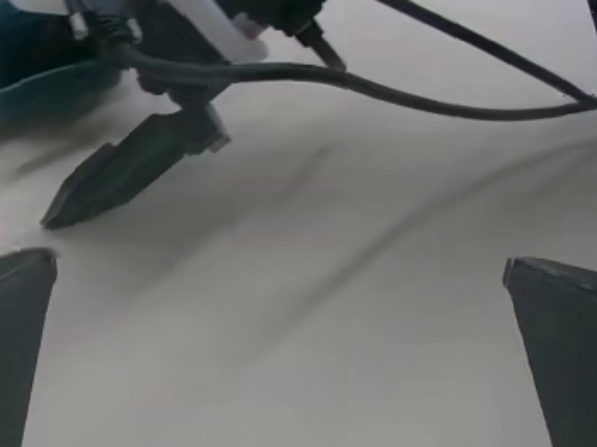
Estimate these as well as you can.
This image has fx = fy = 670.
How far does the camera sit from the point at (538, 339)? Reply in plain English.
The picture puts the point at (538, 339) at a depth of 3.8 in.

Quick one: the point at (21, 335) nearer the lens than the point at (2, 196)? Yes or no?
yes

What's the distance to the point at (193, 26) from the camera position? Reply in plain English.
The picture puts the point at (193, 26) at a depth of 9.5 in.

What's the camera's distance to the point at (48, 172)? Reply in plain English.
The depth of the point at (48, 172) is 11.5 in.

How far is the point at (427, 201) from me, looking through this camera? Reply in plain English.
From the lens, the point at (427, 201) is about 11.9 in away.

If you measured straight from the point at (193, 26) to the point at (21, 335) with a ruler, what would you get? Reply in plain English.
The direct distance between the point at (193, 26) and the point at (21, 335) works out to 7.1 in.

